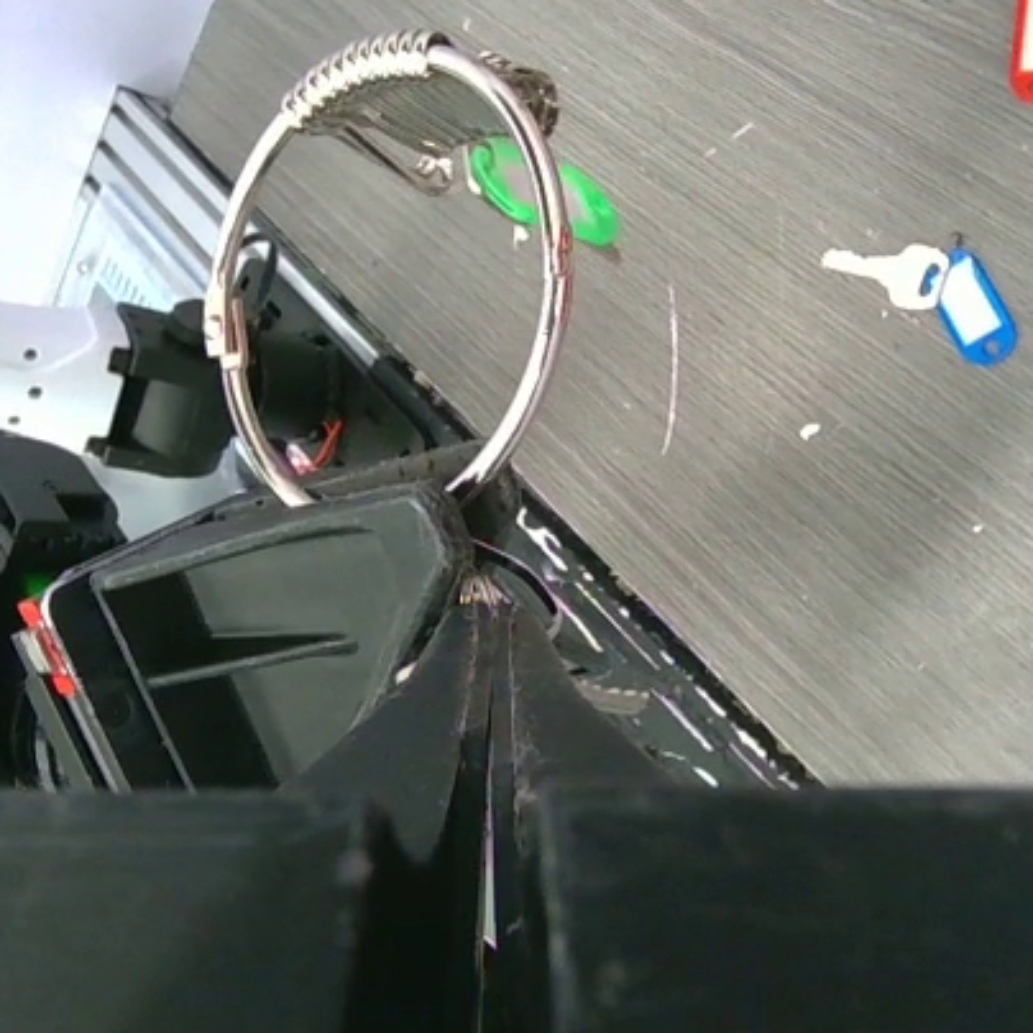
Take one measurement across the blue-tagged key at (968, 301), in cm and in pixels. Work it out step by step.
Real span ≈ 4.4 cm
Edges: (948, 261), (999, 362)
Span in pixels = √((999 − 948)² + (362 − 261)²) = 113 px
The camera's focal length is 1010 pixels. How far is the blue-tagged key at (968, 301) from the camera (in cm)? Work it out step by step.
Depth = focal length × real span ÷ span in pixels = 1010 × 4.4 ÷ 113 = 39.3 cm
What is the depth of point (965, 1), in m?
0.39
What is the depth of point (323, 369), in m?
0.58
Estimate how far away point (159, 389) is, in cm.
49.0
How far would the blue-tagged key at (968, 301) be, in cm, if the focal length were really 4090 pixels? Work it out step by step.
Depth = focal length × real span ÷ span in pixels = 4090 × 4.4 ÷ 113 = 159.3 cm
